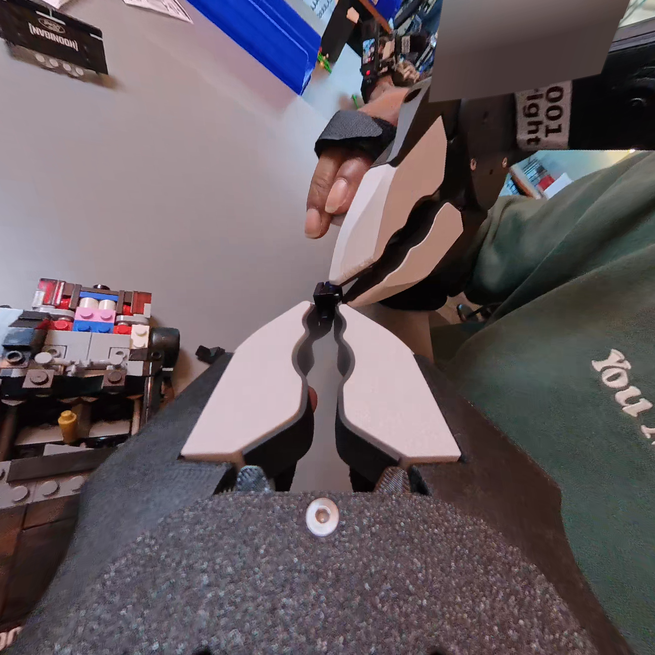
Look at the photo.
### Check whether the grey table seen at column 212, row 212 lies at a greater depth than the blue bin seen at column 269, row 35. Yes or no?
no

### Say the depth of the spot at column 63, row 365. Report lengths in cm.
approximately 11.8 cm

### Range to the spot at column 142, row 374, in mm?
approximately 140 mm

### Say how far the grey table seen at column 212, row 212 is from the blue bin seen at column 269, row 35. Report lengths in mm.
approximately 441 mm

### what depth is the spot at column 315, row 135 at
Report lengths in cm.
approximately 46.8 cm

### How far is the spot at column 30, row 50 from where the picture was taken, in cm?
approximately 22.0 cm

